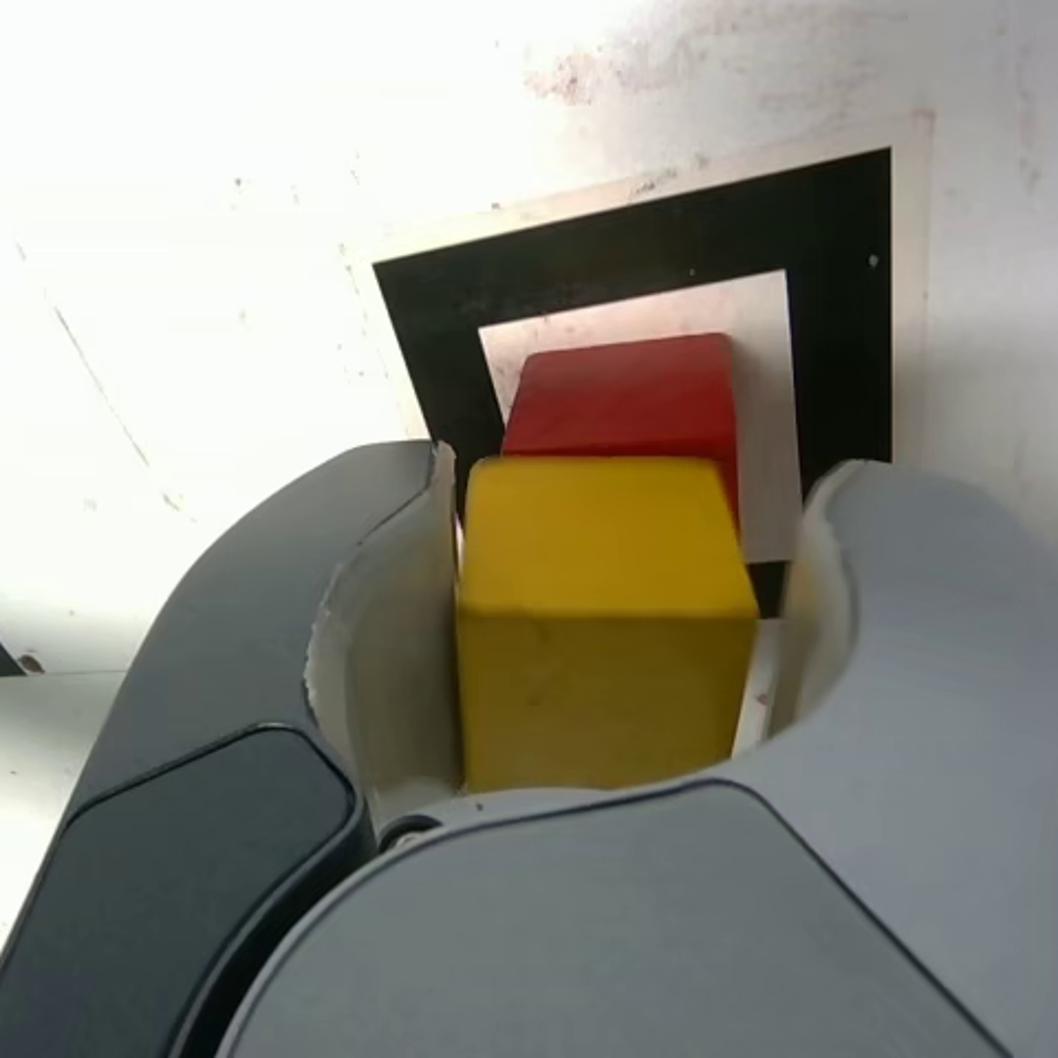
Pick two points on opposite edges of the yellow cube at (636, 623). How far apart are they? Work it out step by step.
True size ~ 3.8 cm
Edges: (459, 623), (754, 623)
Apparent size = 754 - 459 = 295 px
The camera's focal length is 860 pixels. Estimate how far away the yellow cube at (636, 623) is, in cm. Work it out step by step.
Depth = focal length * true size / apparent size = 860 * 3.8 / 295 = 11.1 cm
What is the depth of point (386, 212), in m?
0.171
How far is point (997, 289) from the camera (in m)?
0.156
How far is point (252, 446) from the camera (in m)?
0.213
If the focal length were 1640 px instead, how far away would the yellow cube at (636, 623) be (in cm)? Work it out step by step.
Depth = focal length * true size / apparent size = 1640 * 3.8 / 295 = 21.1 cm
